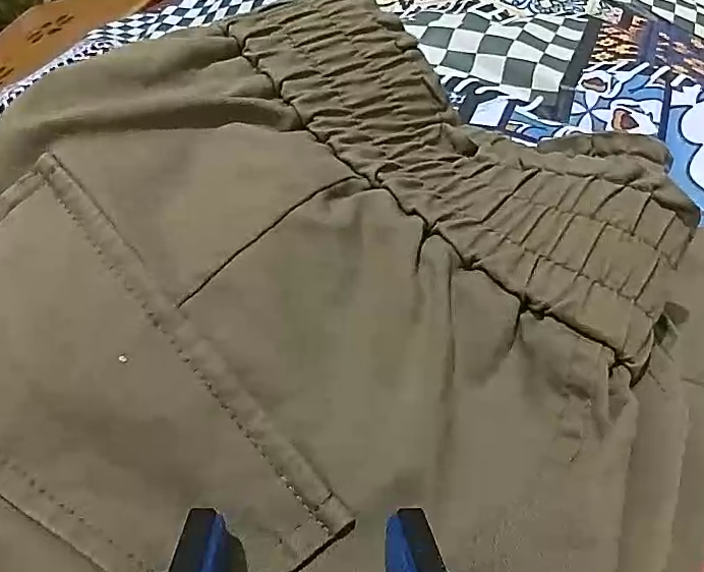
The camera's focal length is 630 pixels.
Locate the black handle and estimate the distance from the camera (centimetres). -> no black handle in view
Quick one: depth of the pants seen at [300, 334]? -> about 14.4 cm
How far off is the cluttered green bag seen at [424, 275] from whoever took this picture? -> not in the image
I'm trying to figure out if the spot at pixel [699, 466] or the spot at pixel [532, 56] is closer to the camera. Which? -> the spot at pixel [699, 466]
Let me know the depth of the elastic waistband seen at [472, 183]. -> about 17.9 cm
